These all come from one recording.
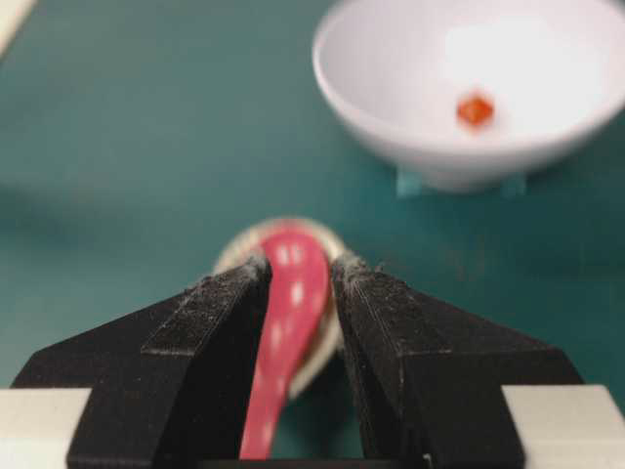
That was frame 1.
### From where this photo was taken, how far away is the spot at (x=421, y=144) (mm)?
274 millimetres.

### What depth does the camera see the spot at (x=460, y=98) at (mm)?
366 millimetres.

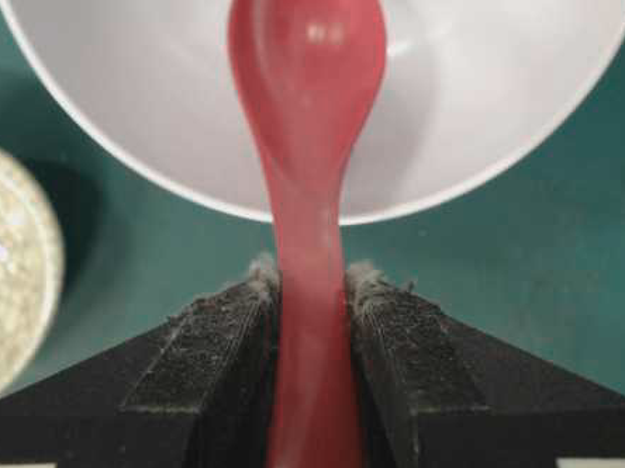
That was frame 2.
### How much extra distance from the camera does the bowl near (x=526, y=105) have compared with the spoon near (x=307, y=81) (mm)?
42 millimetres.

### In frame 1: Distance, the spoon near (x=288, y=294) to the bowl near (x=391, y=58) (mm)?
166 millimetres.

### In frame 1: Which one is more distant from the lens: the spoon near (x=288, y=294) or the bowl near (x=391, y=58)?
The bowl.

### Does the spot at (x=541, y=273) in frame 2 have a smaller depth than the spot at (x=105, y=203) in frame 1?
Yep.

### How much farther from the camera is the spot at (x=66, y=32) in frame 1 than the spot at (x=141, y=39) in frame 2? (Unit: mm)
245 millimetres.

